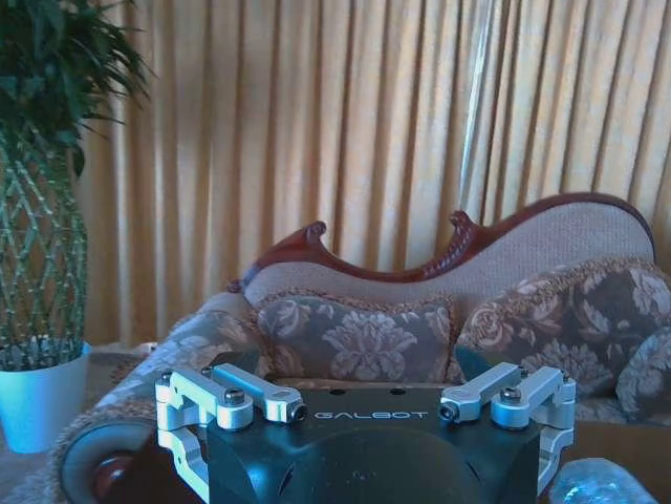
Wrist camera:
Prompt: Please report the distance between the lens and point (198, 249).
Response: About 223 centimeters from the camera.

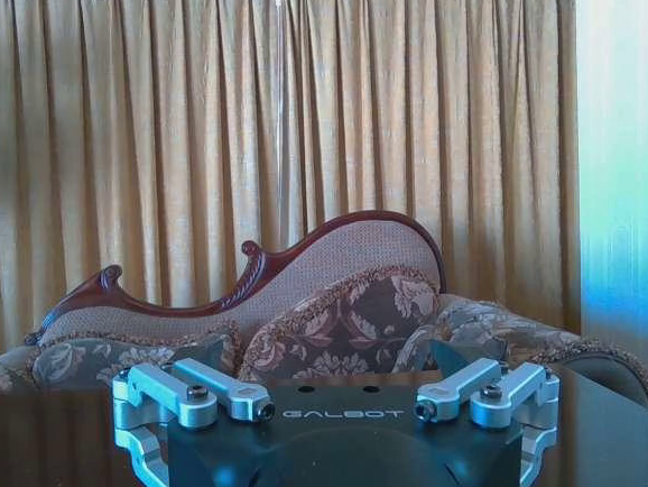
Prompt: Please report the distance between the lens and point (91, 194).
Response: About 223 centimeters from the camera.

